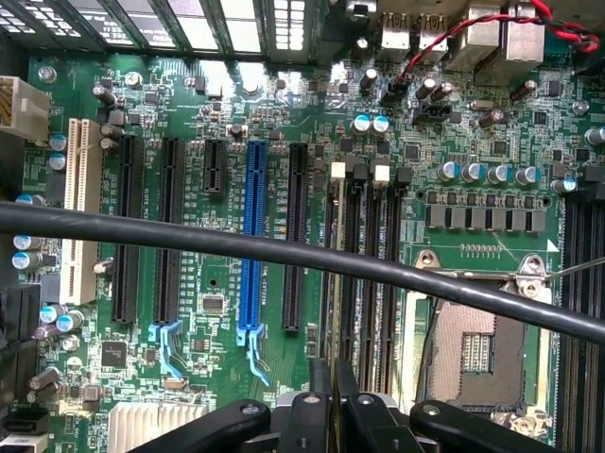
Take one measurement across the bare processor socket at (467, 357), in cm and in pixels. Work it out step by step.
True size ≈ 5.0 cm
Endpoints: (430, 349), (522, 370)
Size in the image = √((522 − 430)² + (370 − 349)²) = 94 px
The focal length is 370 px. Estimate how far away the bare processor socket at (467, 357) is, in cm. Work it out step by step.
Depth = focal length × true size / size in the image = 370 × 5.0 / 94 = 19.7 cm
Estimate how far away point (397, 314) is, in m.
0.188
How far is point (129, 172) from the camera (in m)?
0.175
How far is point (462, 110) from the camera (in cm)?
19.1
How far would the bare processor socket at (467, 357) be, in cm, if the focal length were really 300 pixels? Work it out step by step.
Depth = focal length × true size / size in the image = 300 × 5.0 / 94 = 16.0 cm
